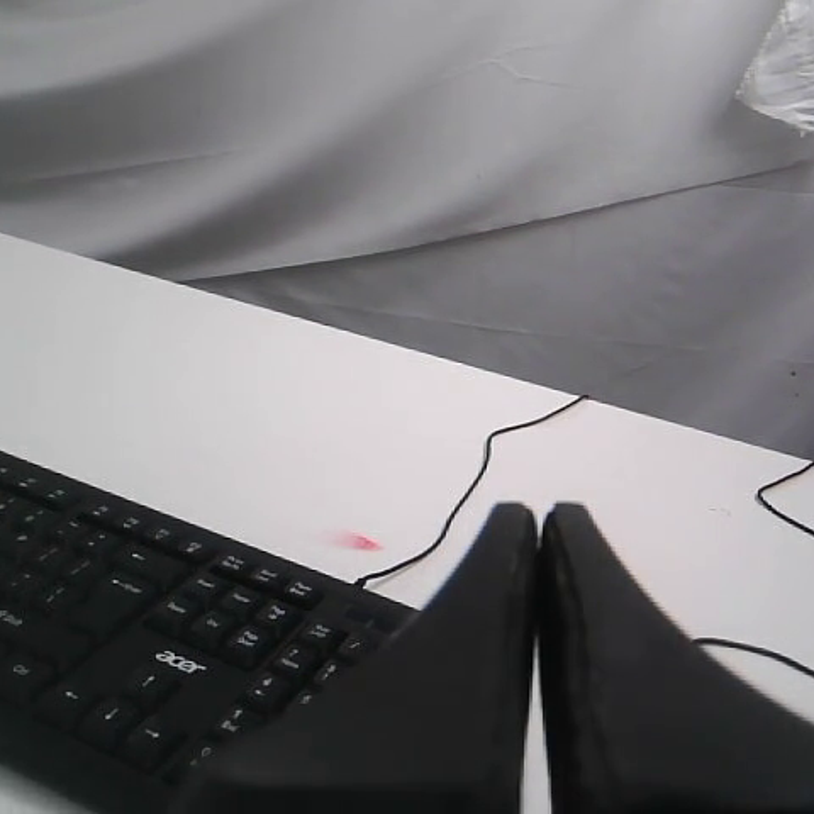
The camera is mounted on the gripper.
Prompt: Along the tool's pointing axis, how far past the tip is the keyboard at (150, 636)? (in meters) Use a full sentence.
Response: The axial distance from the jaws to the keyboard is 0.203 m.

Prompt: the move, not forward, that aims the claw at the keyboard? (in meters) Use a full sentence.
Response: In the plane at right angles to the fingers, the tool must move to align with the keyboard by 0.163 m to the left and 0.160 m down.

